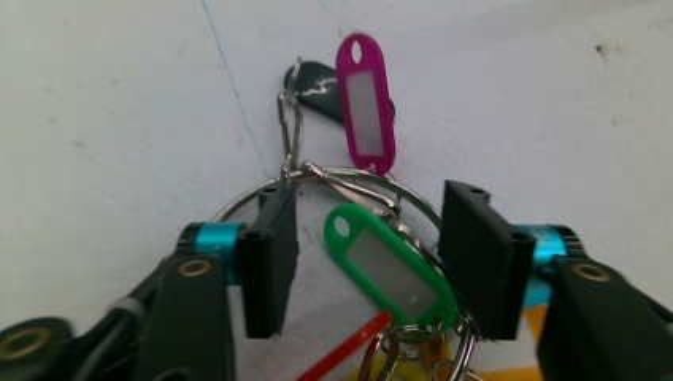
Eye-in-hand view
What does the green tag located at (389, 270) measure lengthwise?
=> approximately 1.8 in
